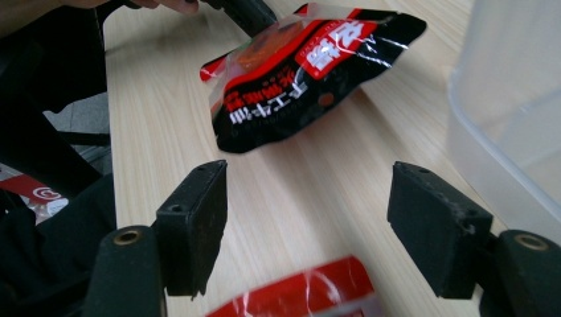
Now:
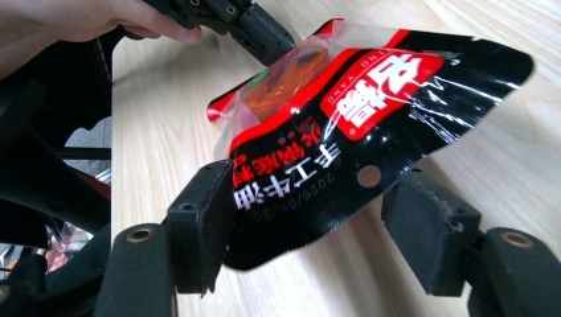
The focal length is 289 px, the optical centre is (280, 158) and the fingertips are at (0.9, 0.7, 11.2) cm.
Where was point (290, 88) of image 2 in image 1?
[272, 49]
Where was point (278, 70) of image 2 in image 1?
[263, 37]
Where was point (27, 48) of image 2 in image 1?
[32, 9]
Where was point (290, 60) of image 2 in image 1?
[271, 31]
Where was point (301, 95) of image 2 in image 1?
[280, 52]
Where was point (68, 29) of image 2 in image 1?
out of view
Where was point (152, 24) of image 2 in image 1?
out of view
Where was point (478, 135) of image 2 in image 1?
[400, 81]
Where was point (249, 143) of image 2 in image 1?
[240, 85]
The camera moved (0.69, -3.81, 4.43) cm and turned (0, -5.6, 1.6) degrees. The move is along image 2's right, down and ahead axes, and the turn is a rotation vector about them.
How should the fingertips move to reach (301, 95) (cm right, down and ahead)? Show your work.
Same point in image 1: (280, 52)
Lens distortion: small
Without the rotation = (280, 52) rotated by (0, 5.6, -1.6) degrees = (305, 51)
Parallax in y = 51 - 95 = -44 px
Pixels from centre = 51 - 158 = -107 px
Depth = (focal length * move down - pixels from centre * move ahead) / parallax = (289 * (-3.81) - (-107) * 4.43) / (-44) = (-1101.09 - (-474.01)) / (-44) = -627.08 / (-44) = 14.3 cm
Right of the camera = (x - centre x) * depth / focal length = (301 - 280) * 14.3 / 289 = 1.0 cm
Down from the camera = (y - centre y) * depth / focal length = (95 - 158) * 14.3 / 289 = -3.1 cm
Offset = (right, down, depth) - fingertips = (1.0, -3.1, 14.3) - (0.9, 0.7, 11.2) = (0.1, -3.8, 3.1) cm
Between the fingers? no
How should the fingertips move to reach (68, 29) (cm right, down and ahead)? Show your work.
Same point in image 1: out of view, so can't triangulate
Estimated depth ≈ 20.2 cm
Right of the camera ≈ -15.0 cm
Down from the camera ≈ -9.1 cm
Offset = (right, down, depth) - fingertips = (-15.0, -9.1, 20.2) - (0.9, 0.7, 11.2) = (-15.9, -9.8, 9.0) cm
Between the fingers? no
